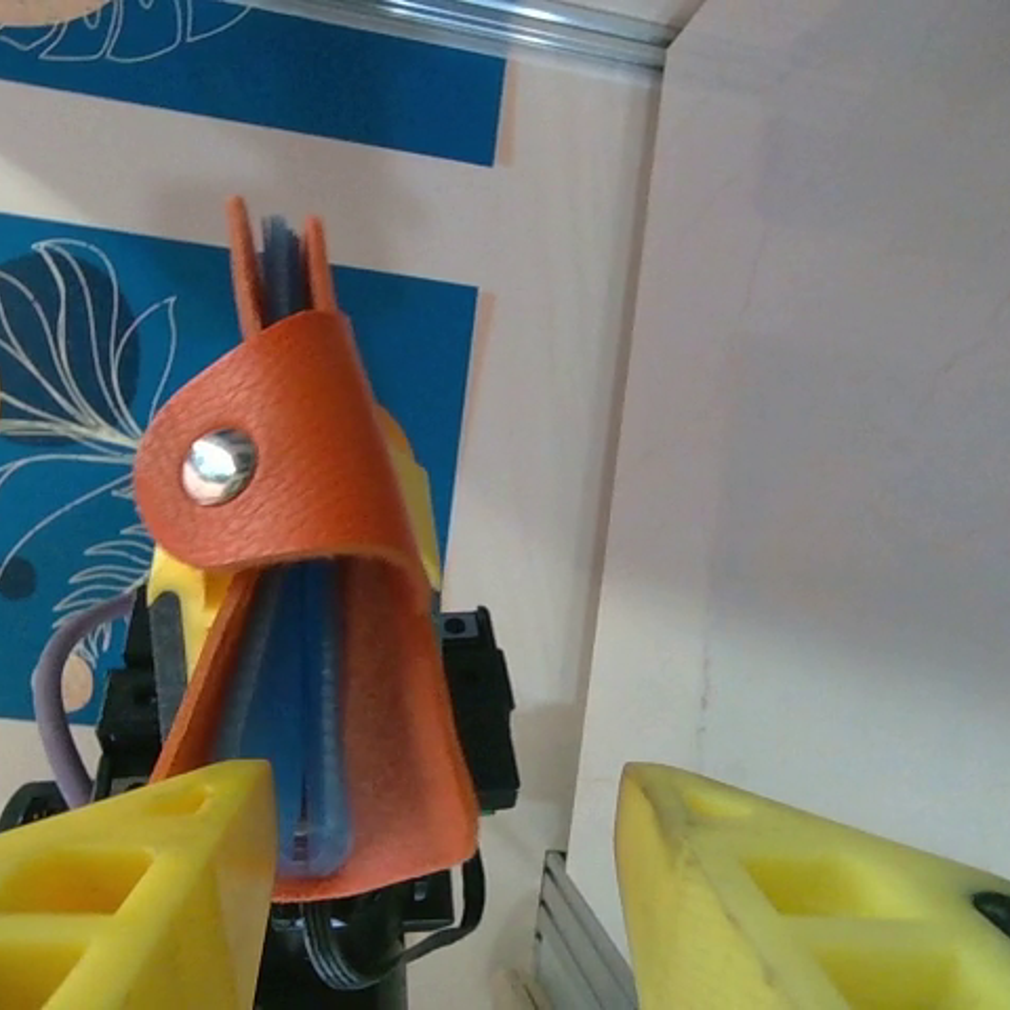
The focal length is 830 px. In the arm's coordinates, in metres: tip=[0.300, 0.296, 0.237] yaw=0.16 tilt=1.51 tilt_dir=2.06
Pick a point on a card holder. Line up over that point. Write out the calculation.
Card holder: pixel (318, 634)
Spot straight below the gripper: right of the image
Offset right in the image ≈ -0.005 m
Offset up in the image ≈ 0.024 m
Image right, in the arm's axes = (cos(yaw), sin(yaw)) = (cos(0.16), sin(0.16)) = (0.987, 0.159)
Image up, in the arm's axes = (-sin(yaw), cos(yaw)) = (-0.159, 0.987)
Move = offset right × image right + offset up × image up = -0.005 × (0.987, 0.159) + 0.024 × (-0.159, 0.987) = (-0.009, 0.023) m
Goal = tip + move = (0.300, 0.296) + (-0.009, 0.023) = (0.291, 0.319) m
Length of the move = √((-0.009)² + 0.023²) = 0.025 m
Lined up before the move (within 0.02 m)? 0.025 ≥ 0.02, so no
